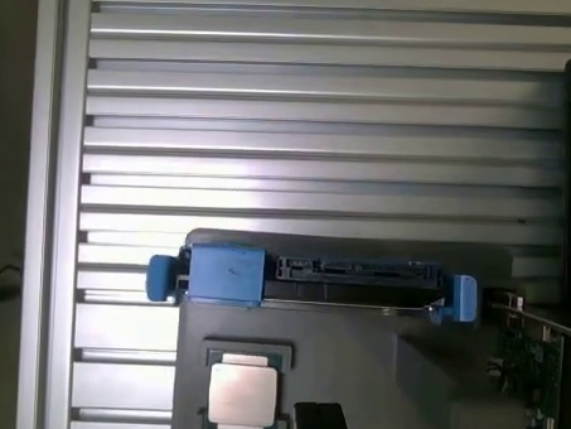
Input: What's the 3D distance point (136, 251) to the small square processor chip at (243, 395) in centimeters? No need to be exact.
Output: 12
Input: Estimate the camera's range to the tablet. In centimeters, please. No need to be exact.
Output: not in this picture
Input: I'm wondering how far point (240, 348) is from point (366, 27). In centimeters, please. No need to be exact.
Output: 23
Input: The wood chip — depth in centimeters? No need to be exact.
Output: not in frame
